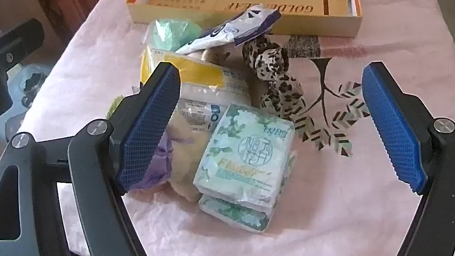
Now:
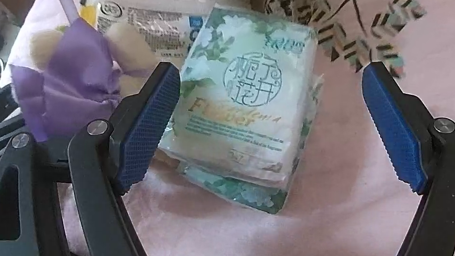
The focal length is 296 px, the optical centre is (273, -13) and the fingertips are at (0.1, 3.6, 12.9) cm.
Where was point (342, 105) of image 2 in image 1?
[307, 171]
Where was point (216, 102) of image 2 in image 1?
[233, 161]
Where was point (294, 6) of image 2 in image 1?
[282, 108]
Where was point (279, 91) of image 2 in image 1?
[270, 158]
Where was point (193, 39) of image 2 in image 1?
[214, 120]
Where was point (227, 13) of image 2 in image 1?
[240, 108]
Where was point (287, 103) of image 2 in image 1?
[275, 165]
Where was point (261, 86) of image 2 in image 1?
[260, 155]
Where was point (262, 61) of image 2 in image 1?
[262, 140]
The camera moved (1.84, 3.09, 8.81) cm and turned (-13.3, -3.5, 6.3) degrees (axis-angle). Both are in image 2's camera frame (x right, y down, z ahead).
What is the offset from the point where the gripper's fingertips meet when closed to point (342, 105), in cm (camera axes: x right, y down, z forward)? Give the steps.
In image 1: (307, 171)
Lens distortion: too large to triangulate
Depth ≈ 15.3 cm
Right of the camera ≈ 3.9 cm
Down from the camera ≈ 6.6 cm
From the fingertips = (right, down, depth) − fingertips = (3.9, 6.6, 15.3) − (0.1, 3.6, 12.9) = (3.8, 3.0, 2.4) cm
Between the fingers? no
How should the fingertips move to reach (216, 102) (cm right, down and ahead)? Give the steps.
In image 1: (233, 161)
Lens distortion: large, but it mostly cancels out here
Without the rotation = (233, 161) rotated by (13.3, 3.5, -6.3) degrees = (268, 80)
Parallax in x = 268 − 216 = 52 px
Pixels from centre = 268 − 273 = -5 px
Depth = (focal length × move right − pixels from centre × move ahead) ÷ parallax = (296 × 1.84 − (-5) × 8.81) ÷ 52 = (544.64 − (-44.05)) ÷ 52 = 588.69 ÷ 52 = 11.3 cm
Right of the camera ≈ -2.3 cm
Down from the camera ≈ 4.7 cm
From the fingertips = (right, down, depth) − fingertips = (-2.3, 4.7, 11.3) − (0.1, 3.6, 12.9) = (-2.4, 1.1, -1.6) cm
Between the fingers? maybe
